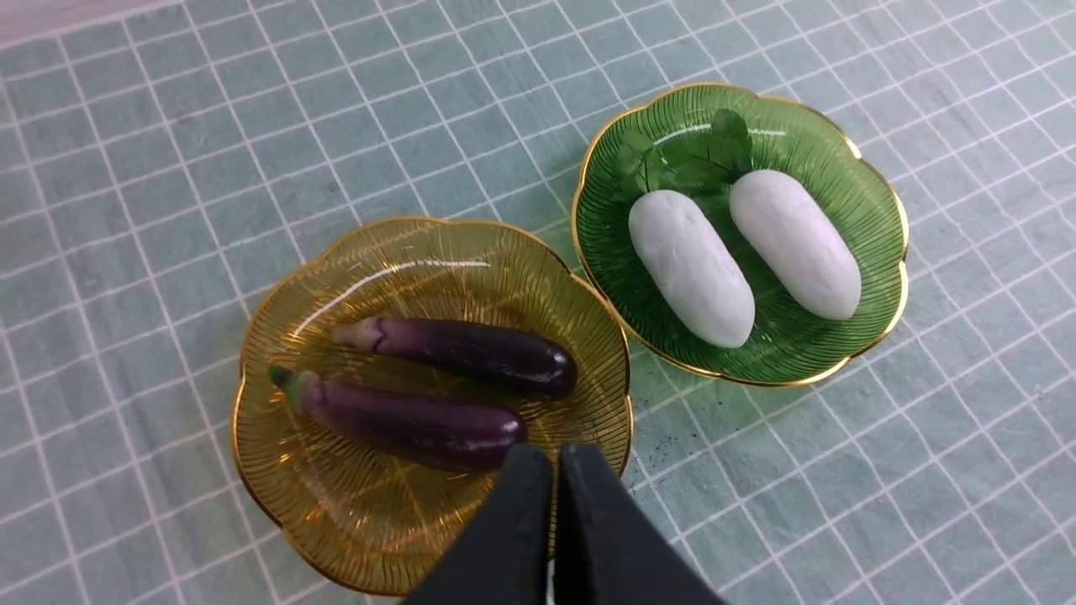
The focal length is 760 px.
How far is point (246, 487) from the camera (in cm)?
44.0
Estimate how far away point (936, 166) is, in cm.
64.1
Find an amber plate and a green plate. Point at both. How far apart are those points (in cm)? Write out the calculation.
Amber plate: at (371, 511), depth ≈ 47.7 cm
Green plate: at (801, 345), depth ≈ 55.3 cm
Gap in the image plane ≈ 31.2 cm
Depth gap = 55.3 - 47.7 = 7.6 cm
Distance = √(gap in the image plane² + depth gap²) = √(31.2² + 7.6²) = 32.1 cm
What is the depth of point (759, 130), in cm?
60.4
